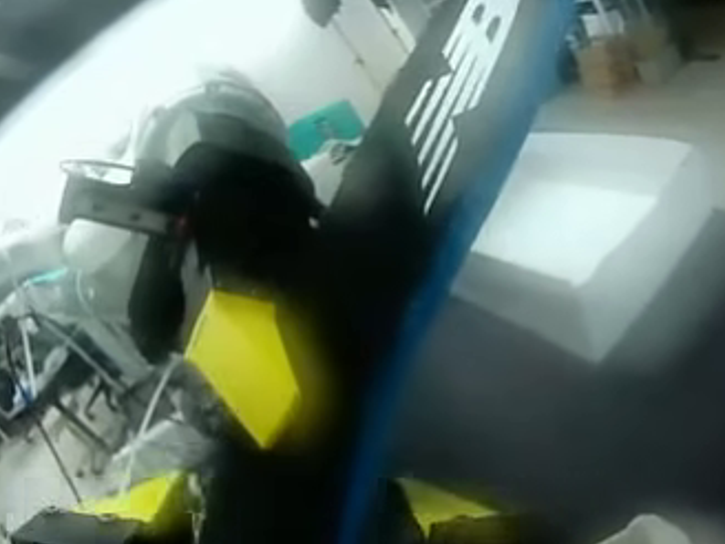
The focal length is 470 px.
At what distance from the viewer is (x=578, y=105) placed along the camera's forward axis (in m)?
2.98

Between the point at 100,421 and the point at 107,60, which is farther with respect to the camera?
the point at 107,60

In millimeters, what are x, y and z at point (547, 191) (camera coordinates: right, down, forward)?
(232, -101, 546)

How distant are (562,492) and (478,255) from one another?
0.28 meters

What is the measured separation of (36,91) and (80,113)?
571mm

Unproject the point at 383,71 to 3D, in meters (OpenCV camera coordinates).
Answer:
(0.271, -2.092, 4.589)

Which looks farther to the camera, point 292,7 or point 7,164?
point 292,7

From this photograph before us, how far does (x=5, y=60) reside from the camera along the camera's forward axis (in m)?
2.99

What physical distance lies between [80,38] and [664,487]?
491.3cm

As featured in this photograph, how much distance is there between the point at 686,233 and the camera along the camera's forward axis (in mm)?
455

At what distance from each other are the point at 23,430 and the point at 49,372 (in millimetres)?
3543

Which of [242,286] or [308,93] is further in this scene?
[308,93]

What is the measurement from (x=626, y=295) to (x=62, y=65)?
4.76 metres

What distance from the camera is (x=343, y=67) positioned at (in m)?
4.43

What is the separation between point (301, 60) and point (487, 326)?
4.34 meters

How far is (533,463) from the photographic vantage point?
1.243 feet

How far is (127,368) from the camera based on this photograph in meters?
2.02

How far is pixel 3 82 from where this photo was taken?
3262mm

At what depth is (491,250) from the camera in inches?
19.95

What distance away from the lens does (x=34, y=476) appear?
291.5 centimetres

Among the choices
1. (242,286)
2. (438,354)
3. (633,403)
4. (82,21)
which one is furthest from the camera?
(82,21)

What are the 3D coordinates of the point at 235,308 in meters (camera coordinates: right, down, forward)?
(-0.036, 0.010, 0.129)

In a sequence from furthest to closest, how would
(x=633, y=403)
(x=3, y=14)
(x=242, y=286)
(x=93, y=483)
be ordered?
(x=3, y=14) → (x=93, y=483) → (x=633, y=403) → (x=242, y=286)
